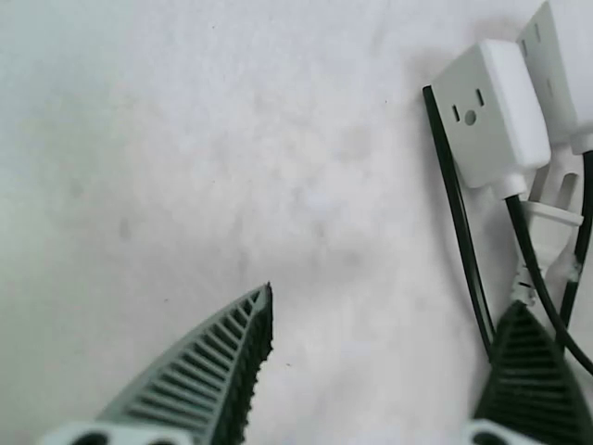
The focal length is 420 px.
[request] Find the depth of the loose plug at (553, 218). (Unit: centimetres)
[reply] Somewhere near 14.4 cm.
[request] Tell me the distance from the viewpoint to the surface at (235, 331). (Unit: centimetres)
[reply] Looks like 10.5 cm.
[request] How far off is the surface at (458, 326) from whoever took this picture? (Unit: centimetres)
[reply] Maybe 15.2 cm.
[request] From where this photo was taken, how far away is the surface at (358, 28)? (Unit: centimetres)
[reply] Roughly 16.4 cm from the viewpoint.
[request] what is distance of the surface at (362, 193) to the camera
(Unit: centimetres)
[reply] About 15.8 cm from the camera.
[request] What is the distance between the camera and the surface at (145, 164)? (Unit: centimetres)
[reply] I'd say 16.4 cm.
[request] Tell me how far it is between the surface at (362, 193) and the loose plug at (553, 218). (Unit: centimetres)
[reply] Best guess: 6.4 cm.
